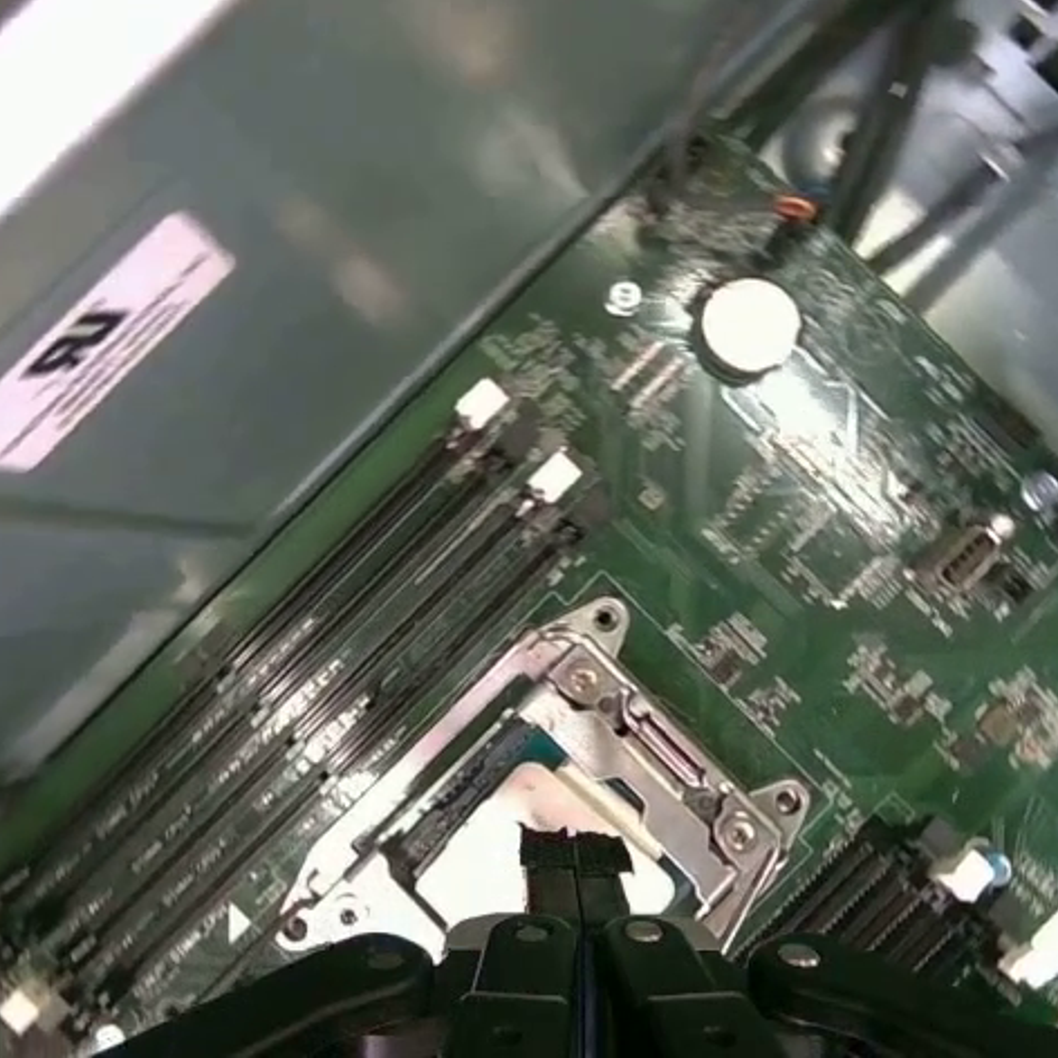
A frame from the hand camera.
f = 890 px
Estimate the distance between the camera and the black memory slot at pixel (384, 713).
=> 19.1 centimeters.
